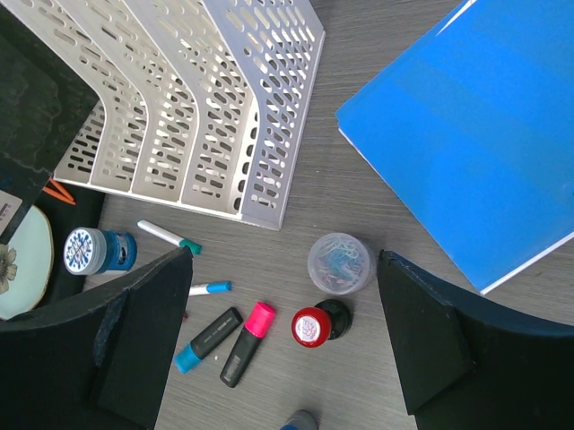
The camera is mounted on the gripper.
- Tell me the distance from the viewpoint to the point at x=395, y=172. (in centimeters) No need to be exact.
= 37
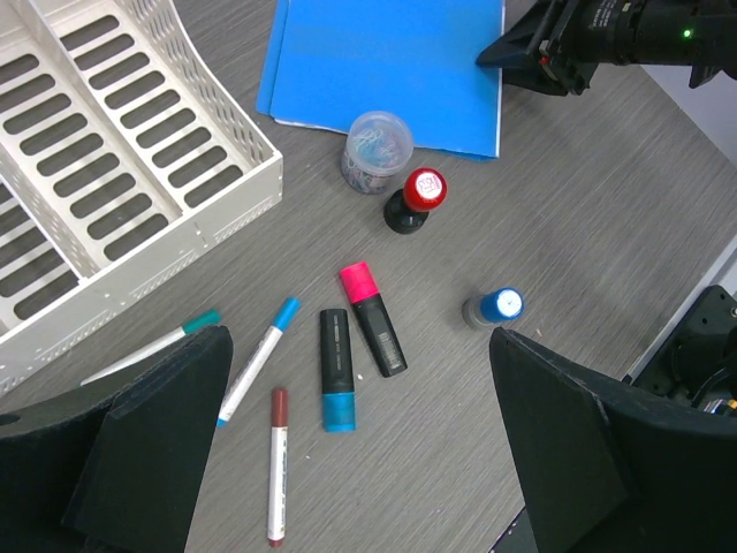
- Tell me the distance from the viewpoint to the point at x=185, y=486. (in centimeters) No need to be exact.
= 11
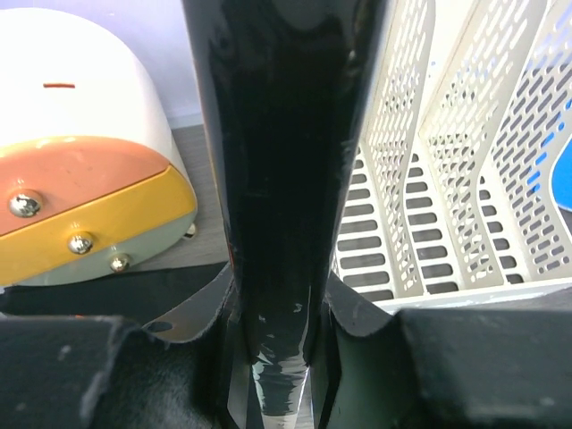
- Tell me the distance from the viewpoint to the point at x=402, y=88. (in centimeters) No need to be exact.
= 35
